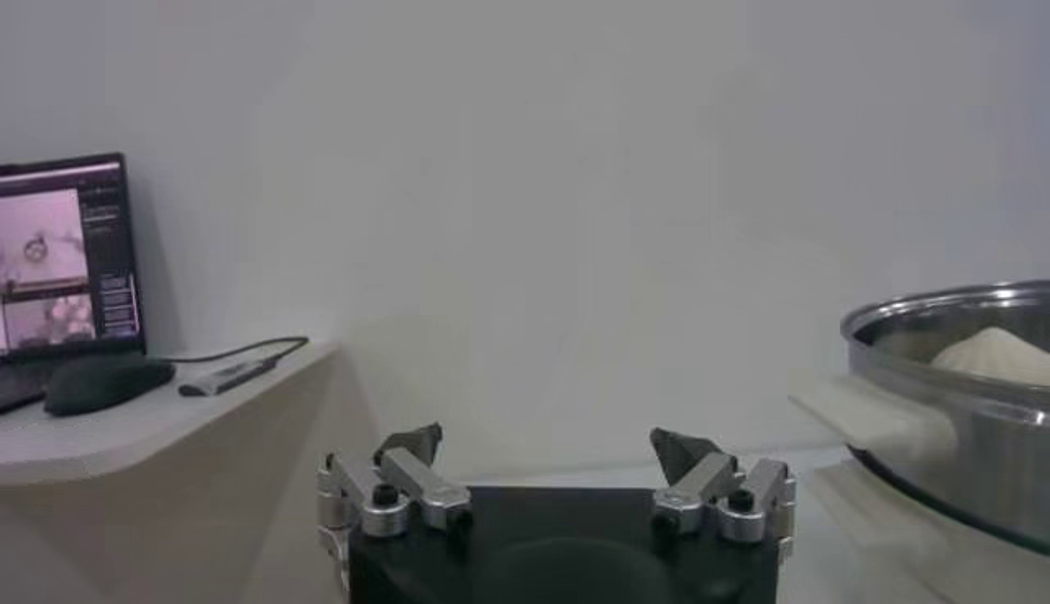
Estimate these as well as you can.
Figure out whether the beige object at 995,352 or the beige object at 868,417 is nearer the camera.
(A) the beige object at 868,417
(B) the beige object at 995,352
(A)
